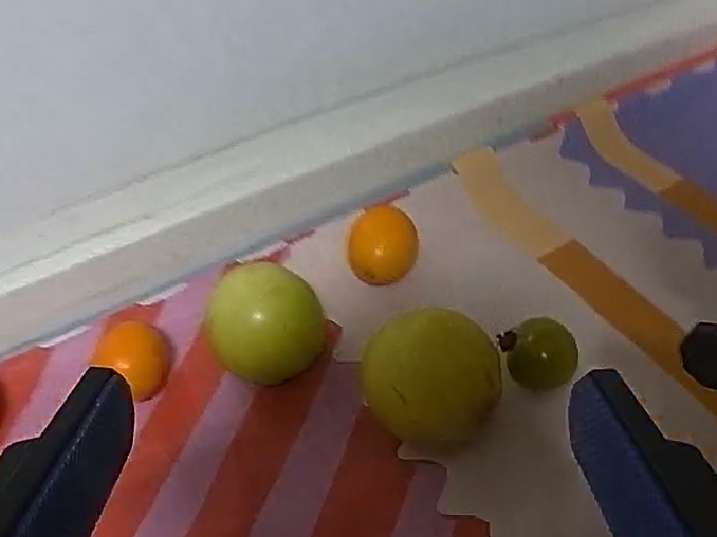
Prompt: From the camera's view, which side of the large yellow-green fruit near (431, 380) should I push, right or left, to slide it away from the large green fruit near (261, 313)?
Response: left

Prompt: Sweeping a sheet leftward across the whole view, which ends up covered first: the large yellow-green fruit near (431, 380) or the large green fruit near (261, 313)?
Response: the large yellow-green fruit

